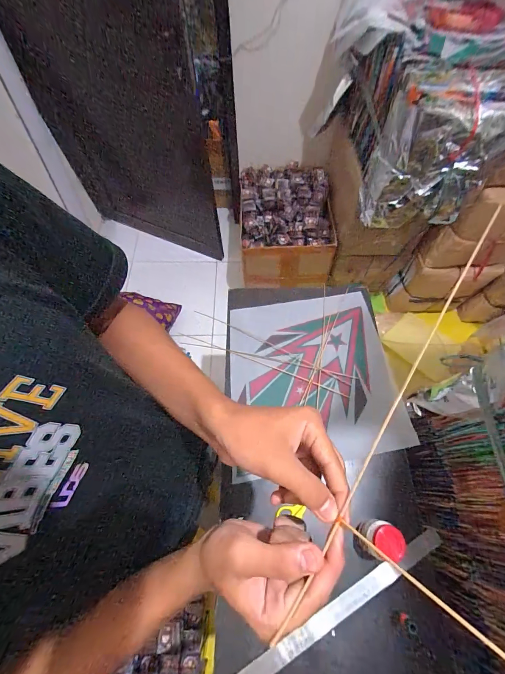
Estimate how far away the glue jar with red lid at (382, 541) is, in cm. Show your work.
Endpoints: (354, 543), (406, 543)
Actual size ≈ 9.4 cm
Size in pixels = 406 − 354 = 52 px
Focal length ≈ 290 px
Distance = focal length × actual size / size in pixels = 290 × 9.4 / 52 = 52.4 cm
